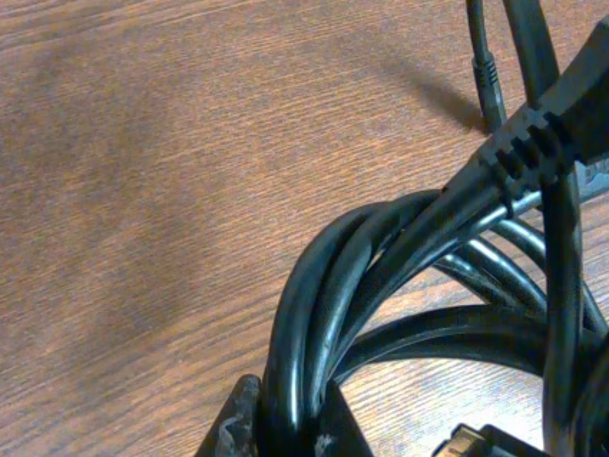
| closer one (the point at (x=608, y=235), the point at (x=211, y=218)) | The point at (x=211, y=218). |
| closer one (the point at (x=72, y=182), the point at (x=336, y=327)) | The point at (x=336, y=327). |
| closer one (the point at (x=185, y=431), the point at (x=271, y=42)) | The point at (x=185, y=431). |
